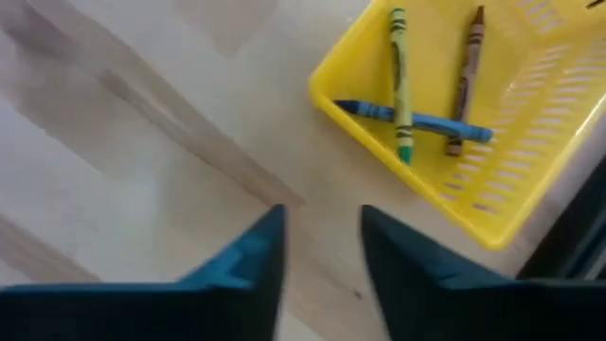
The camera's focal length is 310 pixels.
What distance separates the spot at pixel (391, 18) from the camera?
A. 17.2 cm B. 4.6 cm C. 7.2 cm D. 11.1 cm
A.
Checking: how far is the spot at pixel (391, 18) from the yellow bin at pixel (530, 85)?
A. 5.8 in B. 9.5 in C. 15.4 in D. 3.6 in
D.
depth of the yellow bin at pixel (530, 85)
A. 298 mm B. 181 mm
B.
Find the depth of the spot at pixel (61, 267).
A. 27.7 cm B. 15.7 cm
B.
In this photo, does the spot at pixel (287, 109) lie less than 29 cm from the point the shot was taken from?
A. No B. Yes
B.
